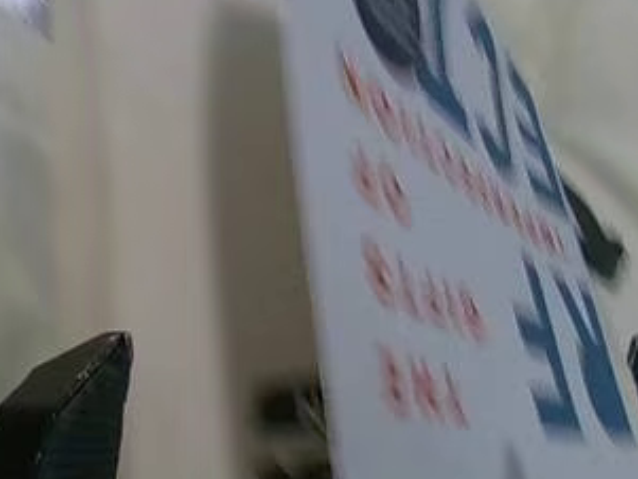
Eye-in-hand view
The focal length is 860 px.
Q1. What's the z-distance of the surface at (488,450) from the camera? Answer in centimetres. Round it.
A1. Maybe 13 centimetres.

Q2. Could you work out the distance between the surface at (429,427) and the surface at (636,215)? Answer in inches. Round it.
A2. It comes to 7 inches.

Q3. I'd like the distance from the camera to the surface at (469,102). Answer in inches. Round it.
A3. Roughly 7 inches from the viewpoint.

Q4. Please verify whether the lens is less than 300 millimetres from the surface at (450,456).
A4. Yes.

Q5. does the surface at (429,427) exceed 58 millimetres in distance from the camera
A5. Yes.

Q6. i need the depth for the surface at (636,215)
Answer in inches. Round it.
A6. Estimated at 11 inches.

